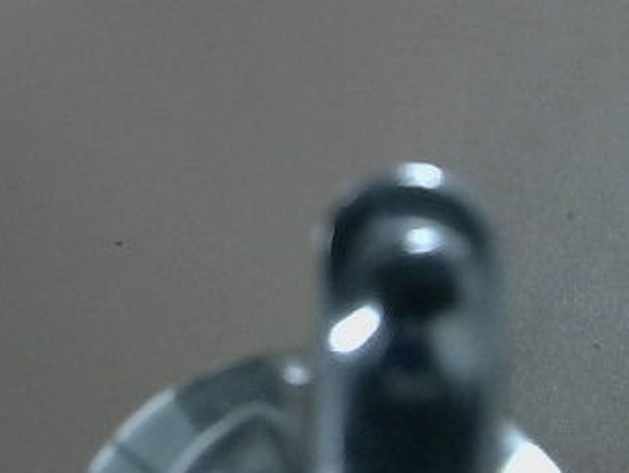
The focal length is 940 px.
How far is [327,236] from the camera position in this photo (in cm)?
36.0

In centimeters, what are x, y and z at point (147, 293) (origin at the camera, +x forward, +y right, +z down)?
(34.9, -6.2, 2.1)

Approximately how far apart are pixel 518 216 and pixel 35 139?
19.8 cm

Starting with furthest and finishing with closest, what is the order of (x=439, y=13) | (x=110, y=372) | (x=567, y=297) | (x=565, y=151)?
(x=439, y=13), (x=565, y=151), (x=567, y=297), (x=110, y=372)

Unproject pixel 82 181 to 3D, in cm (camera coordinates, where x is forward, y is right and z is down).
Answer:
(37.3, -9.4, -2.2)

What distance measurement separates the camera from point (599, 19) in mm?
425

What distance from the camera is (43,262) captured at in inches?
13.92

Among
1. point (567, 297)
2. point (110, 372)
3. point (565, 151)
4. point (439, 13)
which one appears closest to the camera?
point (110, 372)

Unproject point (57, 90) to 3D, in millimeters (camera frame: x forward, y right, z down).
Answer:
(397, -112, -63)

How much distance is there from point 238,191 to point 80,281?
7.2 centimetres

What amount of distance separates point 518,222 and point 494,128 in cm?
4.5

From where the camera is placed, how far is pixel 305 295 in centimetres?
35.1

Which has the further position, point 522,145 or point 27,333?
point 522,145

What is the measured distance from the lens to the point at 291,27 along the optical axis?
418mm

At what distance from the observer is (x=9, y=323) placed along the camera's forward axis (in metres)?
0.340

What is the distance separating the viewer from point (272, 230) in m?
0.364

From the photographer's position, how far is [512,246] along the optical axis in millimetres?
364

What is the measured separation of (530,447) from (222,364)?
10.6cm

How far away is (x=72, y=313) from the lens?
344 mm

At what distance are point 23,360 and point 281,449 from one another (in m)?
0.130

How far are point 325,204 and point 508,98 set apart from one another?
0.306 ft

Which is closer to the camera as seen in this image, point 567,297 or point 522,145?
point 567,297

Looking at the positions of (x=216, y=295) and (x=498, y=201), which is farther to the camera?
(x=498, y=201)
